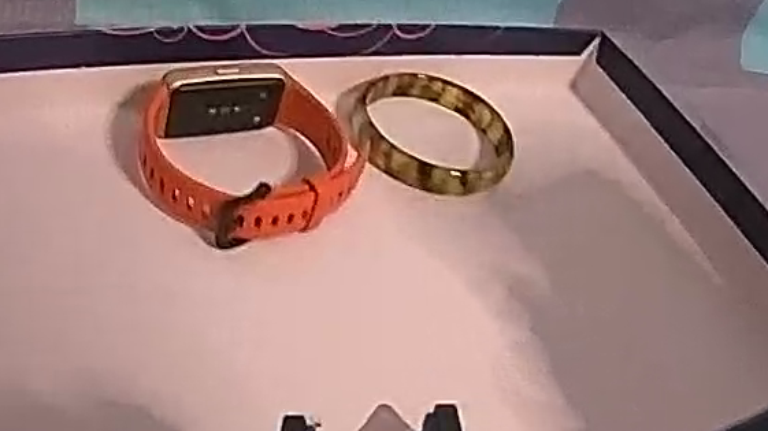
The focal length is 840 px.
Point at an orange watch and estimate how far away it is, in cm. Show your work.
Pixel: (210, 99)
Endpoints: (155, 86), (323, 218)
Size in the image = √((323 - 155)² + (218 - 86)²) = 214 px
True size ≈ 6.8 cm
Depth = focal length · true size / size in the image = 840 · 6.8 / 214 = 26.7 cm
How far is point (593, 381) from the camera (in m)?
0.249
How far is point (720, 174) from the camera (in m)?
0.313
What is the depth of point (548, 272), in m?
0.279
